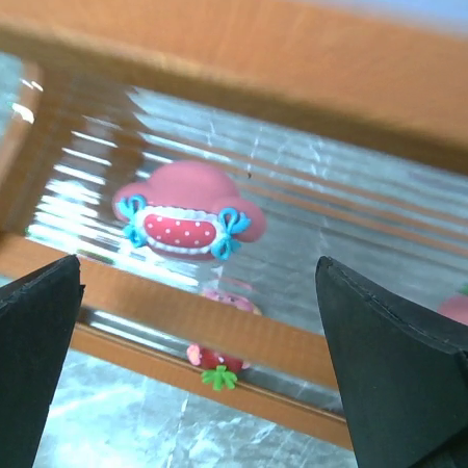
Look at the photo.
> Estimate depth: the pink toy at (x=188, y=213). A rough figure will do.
Roughly 6 inches.
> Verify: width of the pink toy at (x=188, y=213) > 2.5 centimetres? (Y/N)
Y
